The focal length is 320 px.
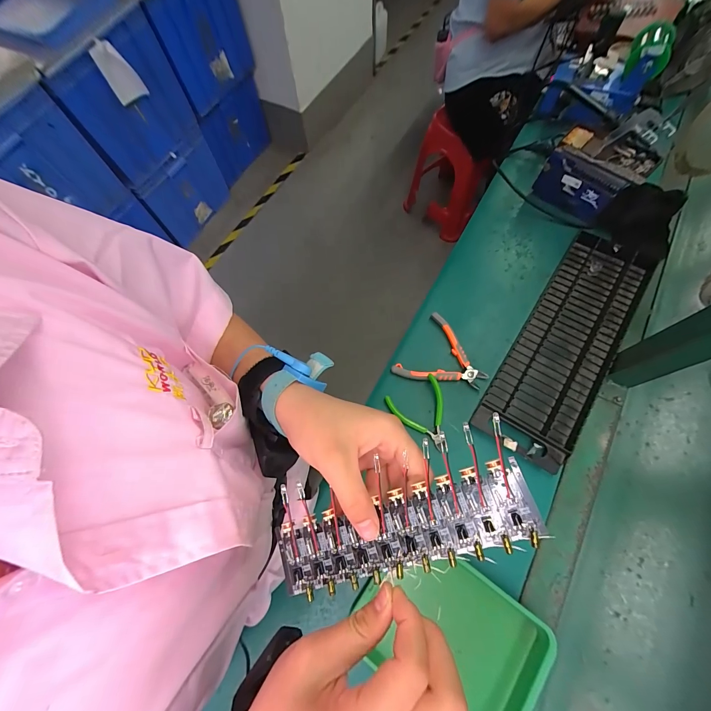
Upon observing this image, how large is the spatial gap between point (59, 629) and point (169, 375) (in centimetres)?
12.4

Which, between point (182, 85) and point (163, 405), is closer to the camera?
point (163, 405)

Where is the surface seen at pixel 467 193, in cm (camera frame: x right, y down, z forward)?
(50.9, -73.2, 142.7)

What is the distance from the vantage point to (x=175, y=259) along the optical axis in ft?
0.889

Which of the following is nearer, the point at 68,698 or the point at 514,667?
the point at 68,698

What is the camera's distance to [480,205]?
0.672m

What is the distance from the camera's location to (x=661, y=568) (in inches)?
16.89

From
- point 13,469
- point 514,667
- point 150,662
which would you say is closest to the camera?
point 13,469

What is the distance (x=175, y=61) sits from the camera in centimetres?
146.0

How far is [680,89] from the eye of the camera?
700 mm

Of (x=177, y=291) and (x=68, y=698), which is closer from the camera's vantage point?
(x=68, y=698)

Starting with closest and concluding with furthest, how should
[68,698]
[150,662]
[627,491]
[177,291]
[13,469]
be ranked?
[13,469], [68,698], [150,662], [177,291], [627,491]

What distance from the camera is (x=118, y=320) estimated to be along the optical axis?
187 millimetres

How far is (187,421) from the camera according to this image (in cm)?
19.8

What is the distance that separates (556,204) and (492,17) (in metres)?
0.468

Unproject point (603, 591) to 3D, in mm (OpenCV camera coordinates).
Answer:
(332, 316, 422)

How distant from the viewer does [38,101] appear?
98.7 centimetres

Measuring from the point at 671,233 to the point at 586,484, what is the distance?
0.495m

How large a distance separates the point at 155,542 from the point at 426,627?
14.7 cm

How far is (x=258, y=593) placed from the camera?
33.6cm

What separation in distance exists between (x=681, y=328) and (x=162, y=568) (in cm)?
56.1

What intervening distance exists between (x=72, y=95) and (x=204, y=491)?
157.9cm

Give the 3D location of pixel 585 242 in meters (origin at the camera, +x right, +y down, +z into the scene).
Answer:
(0.424, -0.209, 0.581)
